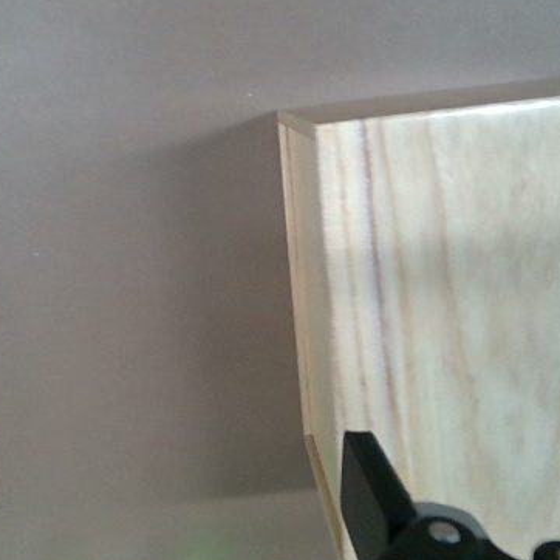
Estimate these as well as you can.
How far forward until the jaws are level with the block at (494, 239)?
The gripper's remaining advance to be level with the block at (494, 239) is 21.4 cm.
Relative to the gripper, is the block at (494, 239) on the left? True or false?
False
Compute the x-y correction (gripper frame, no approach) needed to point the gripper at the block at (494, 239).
In the gripper's own frame, pointing the fingers straight at the block at (494, 239) calls for a shift of 19.1 cm right and 4.3 cm up.
